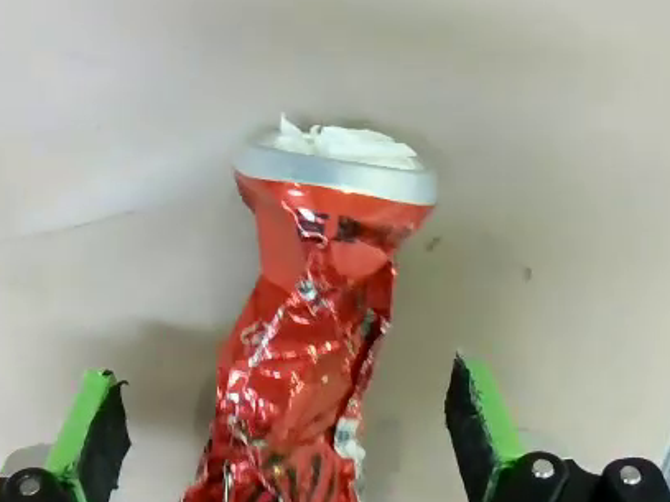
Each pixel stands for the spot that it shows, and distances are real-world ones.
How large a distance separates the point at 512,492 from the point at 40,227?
0.466 feet

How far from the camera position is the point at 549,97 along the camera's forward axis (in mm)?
171

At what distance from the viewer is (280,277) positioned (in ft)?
0.441

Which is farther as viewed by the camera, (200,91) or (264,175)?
(200,91)

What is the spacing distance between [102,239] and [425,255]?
9.5 cm

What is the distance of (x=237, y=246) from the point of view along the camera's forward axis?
0.552 feet

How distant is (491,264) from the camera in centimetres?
18.0

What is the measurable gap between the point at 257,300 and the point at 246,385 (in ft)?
0.067

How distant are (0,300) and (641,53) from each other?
0.219 m

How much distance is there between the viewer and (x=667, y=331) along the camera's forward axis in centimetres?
19.7

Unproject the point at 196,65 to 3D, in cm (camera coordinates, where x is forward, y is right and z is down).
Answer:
(15.5, -3.7, -5.1)

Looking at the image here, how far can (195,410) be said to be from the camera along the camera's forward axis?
7.04 inches

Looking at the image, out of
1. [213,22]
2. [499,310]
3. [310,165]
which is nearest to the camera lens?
[310,165]

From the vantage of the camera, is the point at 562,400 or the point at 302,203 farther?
the point at 562,400

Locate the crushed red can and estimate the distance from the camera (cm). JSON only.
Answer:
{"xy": [310, 310], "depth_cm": 13.3}

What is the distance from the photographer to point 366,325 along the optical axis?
0.143 meters

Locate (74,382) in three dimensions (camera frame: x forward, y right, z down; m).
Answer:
(0.172, -0.080, 0.042)

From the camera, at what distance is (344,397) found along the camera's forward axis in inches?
5.83
